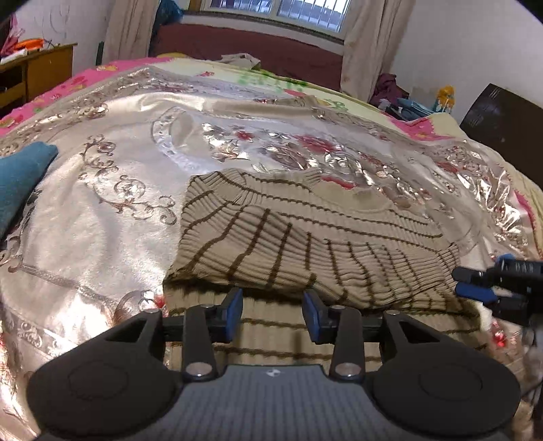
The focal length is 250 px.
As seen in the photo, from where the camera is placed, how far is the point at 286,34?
163.1 centimetres

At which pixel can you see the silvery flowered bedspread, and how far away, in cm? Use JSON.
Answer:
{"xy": [112, 217], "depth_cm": 21.2}

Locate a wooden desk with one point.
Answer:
[37, 75]

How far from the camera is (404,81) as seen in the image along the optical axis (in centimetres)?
175.8

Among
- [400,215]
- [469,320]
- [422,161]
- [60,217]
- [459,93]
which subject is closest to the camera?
[60,217]

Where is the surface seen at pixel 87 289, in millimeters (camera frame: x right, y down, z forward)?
(-143, 42, 154)

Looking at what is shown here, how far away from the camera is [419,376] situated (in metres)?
0.050

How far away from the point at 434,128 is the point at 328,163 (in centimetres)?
103.5

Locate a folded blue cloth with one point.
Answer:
(20,176)

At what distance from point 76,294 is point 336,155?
0.461 meters

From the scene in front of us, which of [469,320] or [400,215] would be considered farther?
[400,215]

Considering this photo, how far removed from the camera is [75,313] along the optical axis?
0.451 feet

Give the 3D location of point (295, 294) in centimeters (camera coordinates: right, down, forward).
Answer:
(1.9, 4.9, 20.5)

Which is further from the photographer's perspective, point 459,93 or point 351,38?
point 351,38

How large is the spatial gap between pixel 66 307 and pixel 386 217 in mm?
384

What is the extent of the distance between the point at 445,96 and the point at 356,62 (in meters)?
0.762

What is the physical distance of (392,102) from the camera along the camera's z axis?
64.27 inches

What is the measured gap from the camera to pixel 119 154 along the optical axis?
0.274 m

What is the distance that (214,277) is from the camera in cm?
19.5

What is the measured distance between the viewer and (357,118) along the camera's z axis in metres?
0.829

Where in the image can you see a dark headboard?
(502,129)
